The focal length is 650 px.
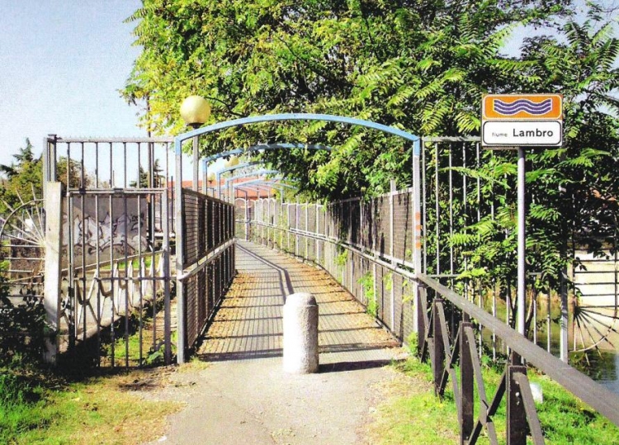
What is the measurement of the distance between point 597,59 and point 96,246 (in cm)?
653

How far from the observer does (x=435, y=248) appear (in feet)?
26.6

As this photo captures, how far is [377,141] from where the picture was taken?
33.8ft

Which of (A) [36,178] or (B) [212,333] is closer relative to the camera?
(B) [212,333]

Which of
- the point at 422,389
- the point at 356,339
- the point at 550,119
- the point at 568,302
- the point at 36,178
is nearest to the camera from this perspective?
the point at 550,119

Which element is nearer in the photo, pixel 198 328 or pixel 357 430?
pixel 357 430

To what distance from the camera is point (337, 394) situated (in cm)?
666

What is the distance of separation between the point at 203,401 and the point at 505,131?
3830mm

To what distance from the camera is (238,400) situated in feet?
21.3

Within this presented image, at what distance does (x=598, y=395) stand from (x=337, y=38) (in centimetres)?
1070

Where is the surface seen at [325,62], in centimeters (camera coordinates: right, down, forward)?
(35, -348, 1411)

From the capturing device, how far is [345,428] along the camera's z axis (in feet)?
18.5

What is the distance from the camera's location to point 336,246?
1666 centimetres

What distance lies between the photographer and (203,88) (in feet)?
50.1

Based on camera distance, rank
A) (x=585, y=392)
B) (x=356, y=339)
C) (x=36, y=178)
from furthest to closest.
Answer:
(x=36, y=178), (x=356, y=339), (x=585, y=392)

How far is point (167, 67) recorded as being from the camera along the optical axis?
18.0 metres

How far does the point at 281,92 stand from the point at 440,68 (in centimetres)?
629

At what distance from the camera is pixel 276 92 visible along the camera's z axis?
1489 centimetres

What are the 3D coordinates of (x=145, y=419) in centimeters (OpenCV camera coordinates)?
(-149, 179, 589)

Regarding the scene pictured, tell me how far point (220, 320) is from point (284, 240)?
17.7 metres

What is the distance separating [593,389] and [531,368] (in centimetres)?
582

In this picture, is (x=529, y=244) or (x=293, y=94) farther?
(x=293, y=94)

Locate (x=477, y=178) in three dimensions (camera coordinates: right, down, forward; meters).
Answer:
(2.07, -0.54, 8.00)
